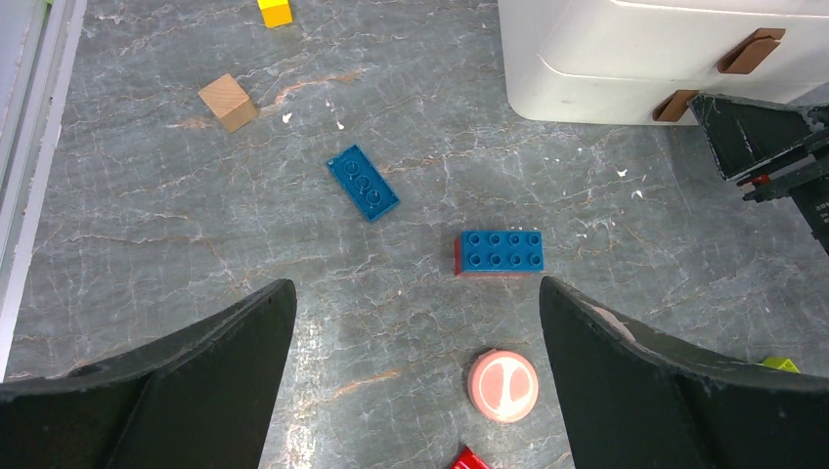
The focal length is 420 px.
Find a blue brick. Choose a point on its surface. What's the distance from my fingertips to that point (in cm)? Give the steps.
Where the fingertips would meet: pixel (415, 288), depth ≈ 14.9 cm
Blue brick: pixel (375, 199), depth ≈ 35.6 cm
Forward = object depth − fingertip depth = 35.6 − 14.9 = 20.7 cm
Right of the fingertips ≈ -3.6 cm
Down from the fingertips ≈ -4.9 cm
Distance = √(forward² + right² + down²) = √(20.7² + (-3.6)² + (-4.9)²) = 21.6 cm
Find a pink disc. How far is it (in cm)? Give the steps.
Position in the image: (501, 385)
Edges: (469, 378), (537, 394)
Size in pixels = √((537 − 469)² + (394 − 378)²) = 70 px
Actual size ≈ 5.6 cm
Depth = focal length × actual size / size in pixels = 420 × 5.6 / 70 = 33.6 cm
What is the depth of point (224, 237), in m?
0.346
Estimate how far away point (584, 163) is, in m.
0.398
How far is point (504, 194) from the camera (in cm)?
38.2
